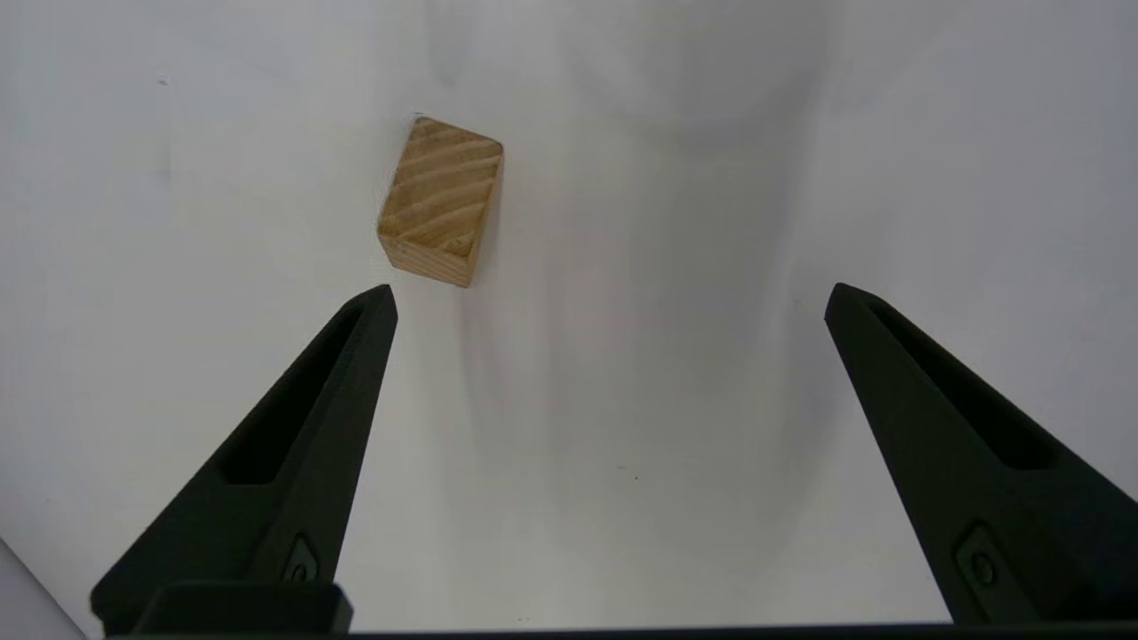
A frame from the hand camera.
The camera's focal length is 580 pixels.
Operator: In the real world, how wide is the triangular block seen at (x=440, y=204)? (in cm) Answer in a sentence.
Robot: The span of the triangular block seen at (x=440, y=204) from edge to edge is 2.7 cm.
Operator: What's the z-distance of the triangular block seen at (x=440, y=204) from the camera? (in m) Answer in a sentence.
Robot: The depth of the triangular block seen at (x=440, y=204) is 0.155 m.
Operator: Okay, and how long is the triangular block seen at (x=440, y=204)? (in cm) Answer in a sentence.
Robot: Based on the photo, the length of the triangular block seen at (x=440, y=204) is estimated at 4.5 cm.
